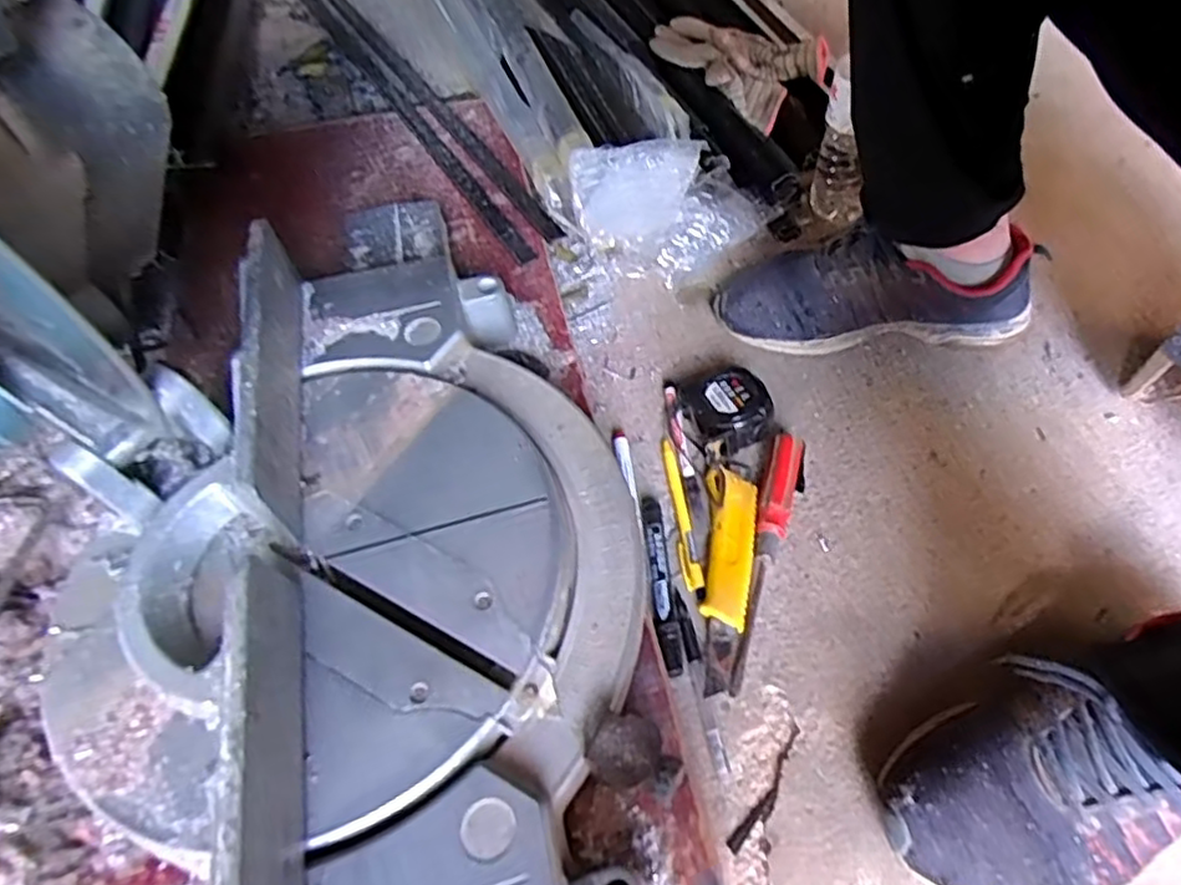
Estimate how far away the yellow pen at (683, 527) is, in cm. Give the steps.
Edge pixels: (666, 434), (699, 599)
Real size parallel to the image plane ≈ 13.0 cm
Size in pixels = √((699 - 666)² + (599 - 434)²) = 168 px
Focal length ≈ 730 px
Distance = focal length · real size / size in pixels = 730 · 13.0 / 168 = 56.5 cm
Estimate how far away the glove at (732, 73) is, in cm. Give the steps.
Edge pixels: (650, 44), (827, 74)
Real size parallel to the image plane ≈ 20.9 cm
Size in pixels = √((827 - 650)² + (74 - 44)²) = 180 px
Distance = focal length · real size / size in pixels = 730 · 20.9 / 180 = 84.8 cm
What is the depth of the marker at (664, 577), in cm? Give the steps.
Edge pixels: (645, 497), (676, 677)
Real size parallel to the image plane ≈ 13.2 cm
Size in pixels = √((676 - 645)² + (677 - 497)²) = 183 px
Distance = focal length · real size / size in pixels = 730 · 13.2 / 183 = 52.7 cm
